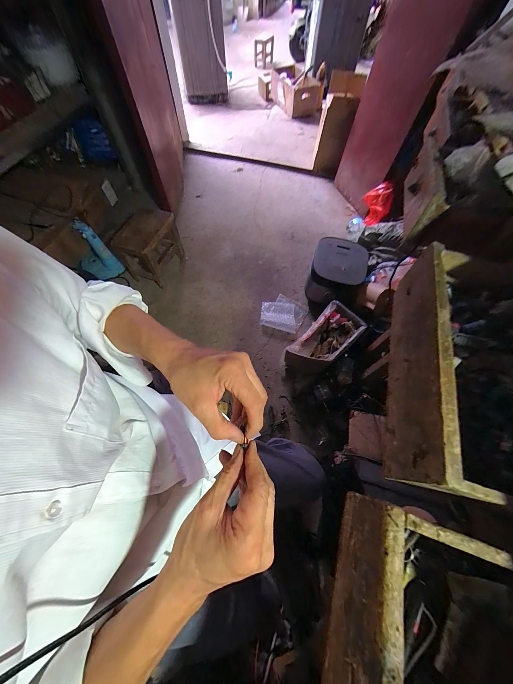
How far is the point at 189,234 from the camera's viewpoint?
5.122 ft

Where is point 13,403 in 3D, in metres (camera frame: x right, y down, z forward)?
(-0.182, 0.046, 0.172)

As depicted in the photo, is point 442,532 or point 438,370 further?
point 438,370

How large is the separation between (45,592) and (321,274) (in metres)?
1.171

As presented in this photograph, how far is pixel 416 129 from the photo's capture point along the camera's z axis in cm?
111.6

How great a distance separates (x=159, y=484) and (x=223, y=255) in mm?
1316

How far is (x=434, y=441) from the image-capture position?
10.88 inches

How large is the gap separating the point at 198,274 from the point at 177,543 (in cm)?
132.9

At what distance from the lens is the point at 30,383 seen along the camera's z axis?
189 millimetres

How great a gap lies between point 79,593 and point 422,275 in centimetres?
62.9

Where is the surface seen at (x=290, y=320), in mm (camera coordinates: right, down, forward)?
(175, -114, 1188)

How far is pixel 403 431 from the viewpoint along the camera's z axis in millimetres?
339

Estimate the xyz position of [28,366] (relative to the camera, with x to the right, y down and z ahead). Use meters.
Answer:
(-0.192, 0.020, 0.192)

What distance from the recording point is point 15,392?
0.576 feet

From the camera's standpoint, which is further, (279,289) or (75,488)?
(279,289)

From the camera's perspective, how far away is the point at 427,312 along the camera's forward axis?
36.2cm

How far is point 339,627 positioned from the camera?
261mm

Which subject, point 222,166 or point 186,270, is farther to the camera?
point 222,166

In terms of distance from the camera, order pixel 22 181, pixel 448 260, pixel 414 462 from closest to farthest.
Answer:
1. pixel 414 462
2. pixel 448 260
3. pixel 22 181

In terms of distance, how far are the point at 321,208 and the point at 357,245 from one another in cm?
69.3

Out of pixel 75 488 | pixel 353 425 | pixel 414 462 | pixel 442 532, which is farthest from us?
pixel 353 425

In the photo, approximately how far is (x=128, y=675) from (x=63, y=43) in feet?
5.623

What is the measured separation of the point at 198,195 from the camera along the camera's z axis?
5.227ft
